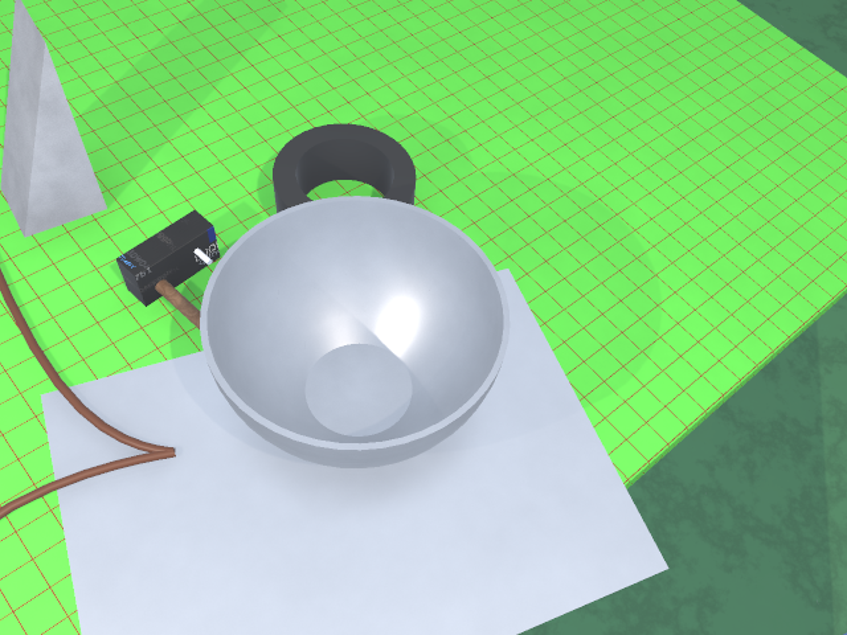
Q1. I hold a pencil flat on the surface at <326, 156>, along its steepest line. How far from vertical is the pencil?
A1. 0 deg

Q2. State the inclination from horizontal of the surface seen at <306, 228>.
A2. 81 deg

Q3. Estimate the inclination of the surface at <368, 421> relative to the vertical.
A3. 90 deg

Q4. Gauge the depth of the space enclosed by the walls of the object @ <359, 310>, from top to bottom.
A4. 100 mm

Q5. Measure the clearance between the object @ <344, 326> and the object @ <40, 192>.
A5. 165 mm

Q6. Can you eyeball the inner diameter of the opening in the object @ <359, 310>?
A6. 182 mm

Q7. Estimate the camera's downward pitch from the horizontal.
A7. 56 deg

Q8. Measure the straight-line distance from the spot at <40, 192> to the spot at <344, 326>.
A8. 245 mm

